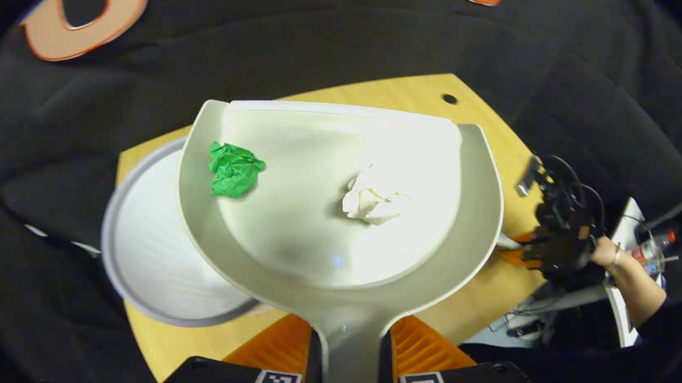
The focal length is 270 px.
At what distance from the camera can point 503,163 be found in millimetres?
523

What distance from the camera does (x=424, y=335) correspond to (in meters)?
0.094

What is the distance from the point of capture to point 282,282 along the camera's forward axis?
138 millimetres

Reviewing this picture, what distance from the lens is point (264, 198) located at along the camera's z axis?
0.162 metres

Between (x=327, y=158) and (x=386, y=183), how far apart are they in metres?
0.043

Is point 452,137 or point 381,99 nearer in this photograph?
point 452,137

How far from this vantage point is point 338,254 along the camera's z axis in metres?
0.155

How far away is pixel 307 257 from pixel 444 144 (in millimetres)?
132

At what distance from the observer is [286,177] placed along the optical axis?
168 millimetres

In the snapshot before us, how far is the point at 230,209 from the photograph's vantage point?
0.156 m

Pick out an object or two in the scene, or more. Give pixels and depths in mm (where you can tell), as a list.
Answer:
- wooden desktop (470, 301)
- white dustpan (315, 244): 156 mm
- green paper ball (235, 170): 155 mm
- white paper ball (374, 199)
- white garbage bin (157, 244)

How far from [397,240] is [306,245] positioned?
0.188 ft

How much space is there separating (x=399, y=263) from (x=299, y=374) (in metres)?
0.105

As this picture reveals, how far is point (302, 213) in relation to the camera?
163 millimetres

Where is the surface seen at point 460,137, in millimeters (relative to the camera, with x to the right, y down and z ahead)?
(91, -48, 181)

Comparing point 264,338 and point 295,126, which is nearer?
point 264,338

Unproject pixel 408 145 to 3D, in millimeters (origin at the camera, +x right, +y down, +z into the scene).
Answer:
(47, -37, 177)
